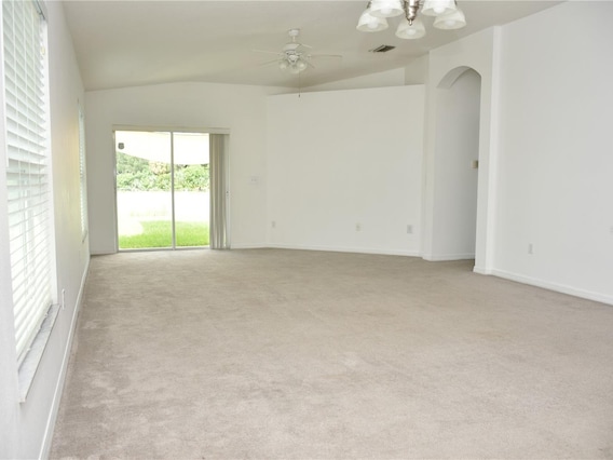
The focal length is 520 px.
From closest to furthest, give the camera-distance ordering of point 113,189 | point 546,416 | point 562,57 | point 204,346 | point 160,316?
point 546,416 → point 204,346 → point 160,316 → point 562,57 → point 113,189

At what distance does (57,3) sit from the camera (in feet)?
12.5

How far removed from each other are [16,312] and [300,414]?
4.80 ft

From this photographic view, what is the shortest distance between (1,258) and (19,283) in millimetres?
517

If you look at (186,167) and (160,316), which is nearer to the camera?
(160,316)

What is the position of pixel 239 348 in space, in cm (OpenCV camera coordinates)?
(-49, 87, 383)

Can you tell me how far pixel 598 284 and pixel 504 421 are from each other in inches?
134

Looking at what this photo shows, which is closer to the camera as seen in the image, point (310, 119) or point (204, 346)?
point (204, 346)

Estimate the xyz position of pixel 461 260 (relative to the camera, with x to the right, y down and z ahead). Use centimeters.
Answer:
(240, 48, 813)

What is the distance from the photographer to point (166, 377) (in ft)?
10.7

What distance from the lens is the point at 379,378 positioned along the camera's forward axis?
10.6ft

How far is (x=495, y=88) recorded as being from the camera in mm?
6621

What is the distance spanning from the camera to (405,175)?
339 inches

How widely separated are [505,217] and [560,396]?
3.98m

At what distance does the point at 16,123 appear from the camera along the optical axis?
6.71 ft

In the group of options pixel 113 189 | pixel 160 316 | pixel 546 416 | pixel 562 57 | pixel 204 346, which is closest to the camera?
pixel 546 416

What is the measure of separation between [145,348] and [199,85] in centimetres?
642

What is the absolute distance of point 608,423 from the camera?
264 centimetres

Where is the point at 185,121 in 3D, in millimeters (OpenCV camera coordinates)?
(-2131, -1904, 9182)

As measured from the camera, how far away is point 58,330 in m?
3.00

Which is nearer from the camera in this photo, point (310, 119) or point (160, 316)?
point (160, 316)

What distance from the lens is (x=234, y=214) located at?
9.57m

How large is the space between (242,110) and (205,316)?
221 inches
